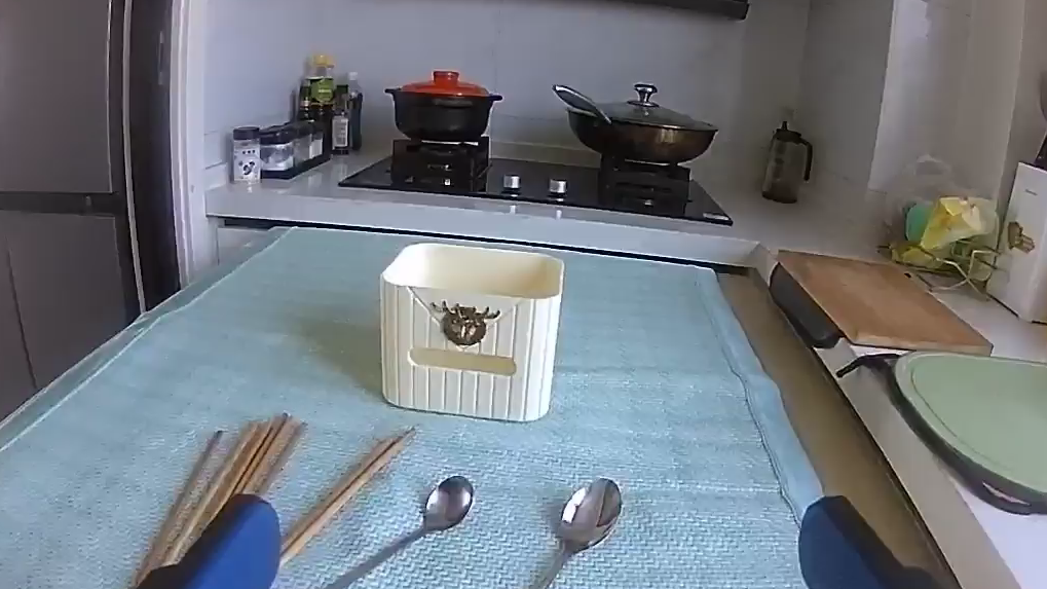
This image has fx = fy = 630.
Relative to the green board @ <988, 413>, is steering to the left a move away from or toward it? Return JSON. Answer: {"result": "away from"}
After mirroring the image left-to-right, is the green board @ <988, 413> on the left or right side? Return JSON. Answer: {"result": "left"}
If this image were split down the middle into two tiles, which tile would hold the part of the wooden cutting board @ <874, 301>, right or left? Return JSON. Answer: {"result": "right"}
